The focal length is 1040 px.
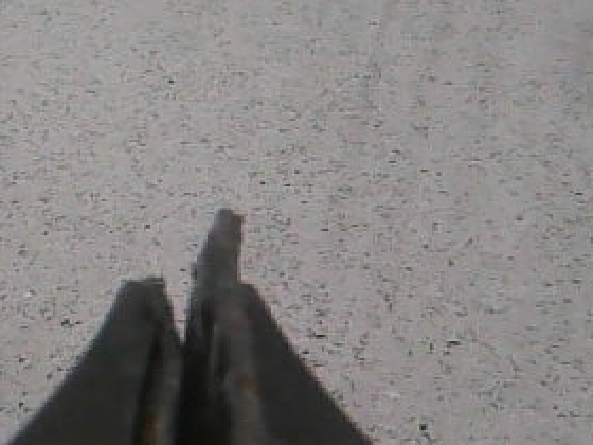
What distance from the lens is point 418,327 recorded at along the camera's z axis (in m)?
0.384

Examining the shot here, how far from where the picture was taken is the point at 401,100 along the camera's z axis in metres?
0.515

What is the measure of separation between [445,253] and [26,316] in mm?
164

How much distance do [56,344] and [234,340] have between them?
277 mm

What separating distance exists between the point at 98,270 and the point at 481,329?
0.144 meters

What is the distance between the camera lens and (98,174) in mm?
451

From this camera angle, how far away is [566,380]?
368 millimetres

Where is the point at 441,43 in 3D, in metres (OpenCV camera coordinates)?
(0.078, -0.097, 0.564)

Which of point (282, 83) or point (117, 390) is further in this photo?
point (282, 83)

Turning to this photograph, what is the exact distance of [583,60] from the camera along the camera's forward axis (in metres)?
0.554

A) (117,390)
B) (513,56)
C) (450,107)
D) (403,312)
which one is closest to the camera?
(117,390)

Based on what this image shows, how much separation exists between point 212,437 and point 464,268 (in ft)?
1.057

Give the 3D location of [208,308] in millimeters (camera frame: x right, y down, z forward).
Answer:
(-9, 9, 113)

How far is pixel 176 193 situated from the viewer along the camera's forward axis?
1.452 feet

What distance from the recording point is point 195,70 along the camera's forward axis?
53.0cm

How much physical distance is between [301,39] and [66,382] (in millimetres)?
482

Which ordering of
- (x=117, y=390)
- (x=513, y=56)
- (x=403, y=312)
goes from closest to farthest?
(x=117, y=390), (x=403, y=312), (x=513, y=56)

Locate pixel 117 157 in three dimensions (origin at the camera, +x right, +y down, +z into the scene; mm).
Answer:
(-81, -29, 463)

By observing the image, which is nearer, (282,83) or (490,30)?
(282,83)

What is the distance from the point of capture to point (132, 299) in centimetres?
11.5

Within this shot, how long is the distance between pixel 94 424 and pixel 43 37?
1.634 feet

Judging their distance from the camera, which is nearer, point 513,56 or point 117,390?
point 117,390

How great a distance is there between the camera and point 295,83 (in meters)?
0.524
